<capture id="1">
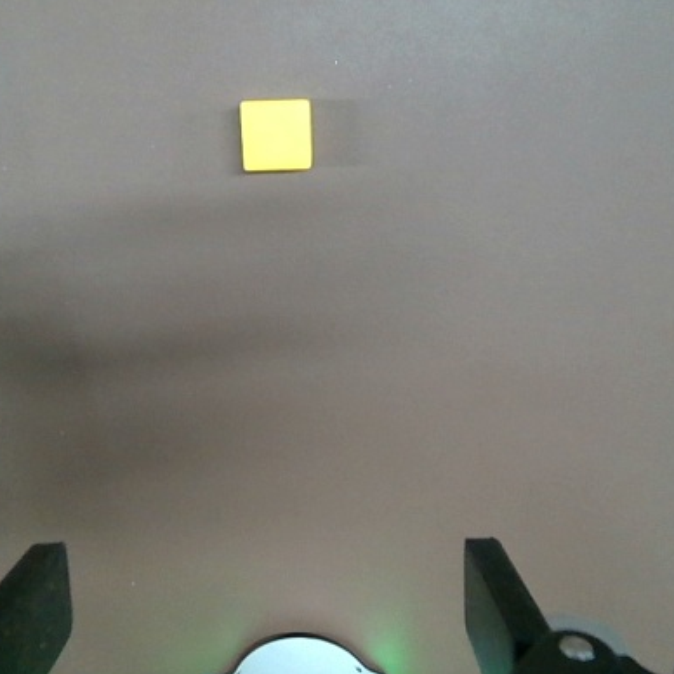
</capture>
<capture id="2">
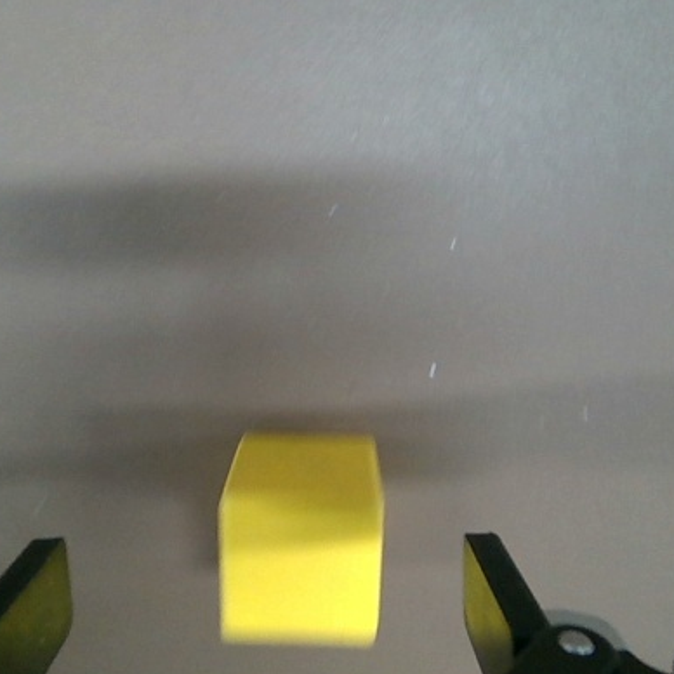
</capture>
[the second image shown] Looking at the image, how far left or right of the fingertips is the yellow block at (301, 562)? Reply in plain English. 0.8 centimeters right, more or less.
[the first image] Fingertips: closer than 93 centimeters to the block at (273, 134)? Yes
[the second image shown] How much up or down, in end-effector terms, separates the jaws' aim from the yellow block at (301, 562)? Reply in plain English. Approximately 2.3 centimeters down.
